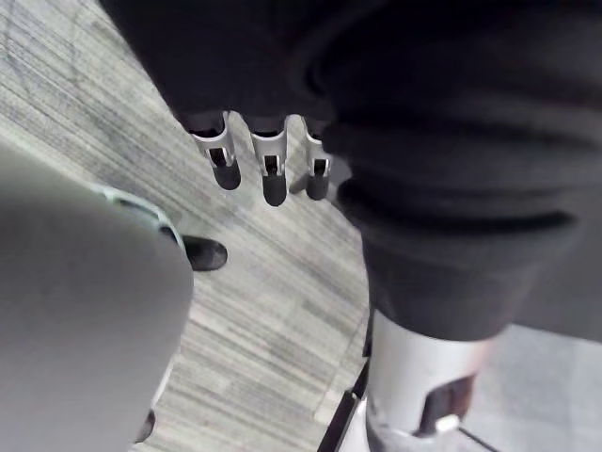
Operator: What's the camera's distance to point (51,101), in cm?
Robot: 48.0 centimetres
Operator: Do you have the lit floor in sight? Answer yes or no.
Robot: Yes
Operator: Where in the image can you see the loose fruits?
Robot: No loose fruits in view, so I can't say.
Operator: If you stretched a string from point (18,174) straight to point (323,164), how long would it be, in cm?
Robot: 12.3 centimetres
